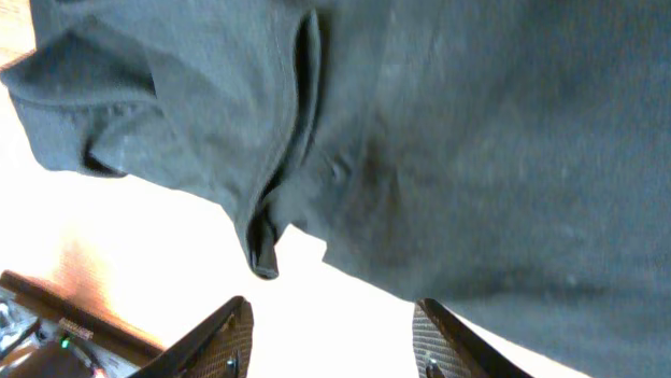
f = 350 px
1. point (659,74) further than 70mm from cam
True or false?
true
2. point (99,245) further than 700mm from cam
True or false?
false
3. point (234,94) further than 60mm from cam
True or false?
true
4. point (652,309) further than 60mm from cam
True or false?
true
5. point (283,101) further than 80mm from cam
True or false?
true
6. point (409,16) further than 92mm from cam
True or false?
true
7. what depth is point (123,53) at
about 180mm
